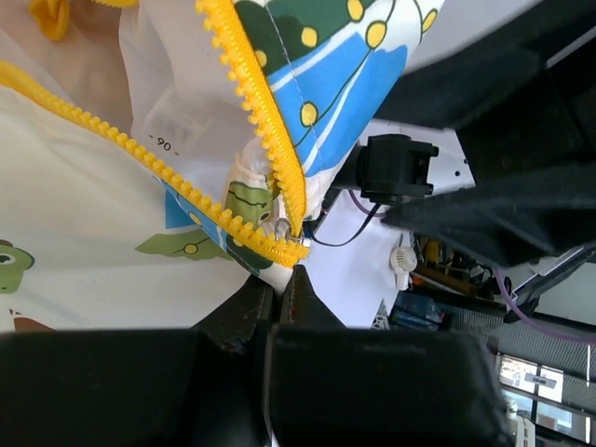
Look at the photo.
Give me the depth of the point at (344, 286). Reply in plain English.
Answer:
About 678 mm.
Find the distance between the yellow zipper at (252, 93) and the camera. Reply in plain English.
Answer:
Depth: 95 mm.
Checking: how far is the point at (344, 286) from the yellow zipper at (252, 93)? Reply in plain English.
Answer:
roughly 608 mm
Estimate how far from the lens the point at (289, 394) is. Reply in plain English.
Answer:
It's about 31 mm away.
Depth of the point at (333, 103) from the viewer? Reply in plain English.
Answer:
About 104 mm from the camera.
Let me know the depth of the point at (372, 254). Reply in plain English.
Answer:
It's about 779 mm away.
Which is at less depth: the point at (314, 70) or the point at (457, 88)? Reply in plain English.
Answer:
The closer one is the point at (314, 70).
